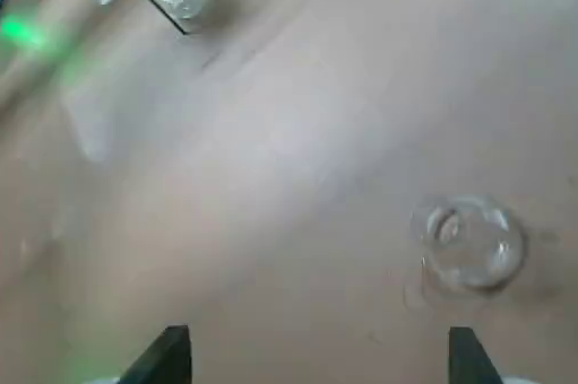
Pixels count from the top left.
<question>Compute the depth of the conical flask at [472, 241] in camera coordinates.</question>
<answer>43.4 centimeters</answer>
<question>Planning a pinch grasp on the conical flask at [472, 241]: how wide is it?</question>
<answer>10.2 centimeters</answer>
